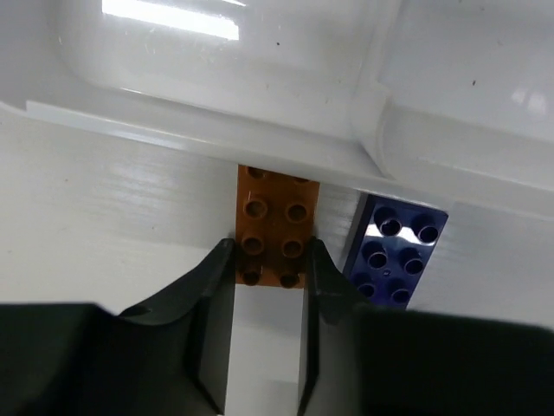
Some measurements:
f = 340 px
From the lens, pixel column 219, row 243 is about fourteen centimetres away.
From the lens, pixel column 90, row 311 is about four centimetres away.
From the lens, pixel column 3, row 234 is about fifteen centimetres away.
